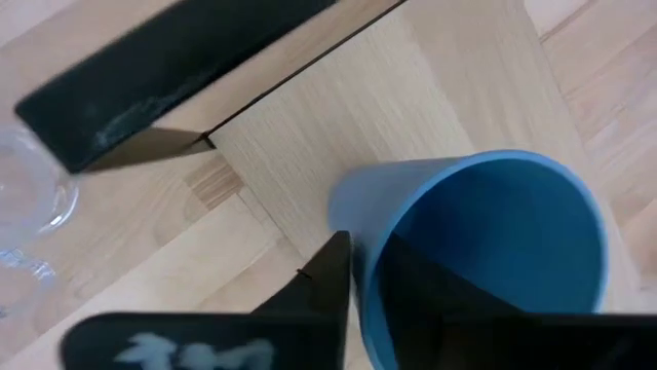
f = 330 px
Q1. Fingertips: closer than 10 cm to the blue cup? (yes/no)
A1. Yes

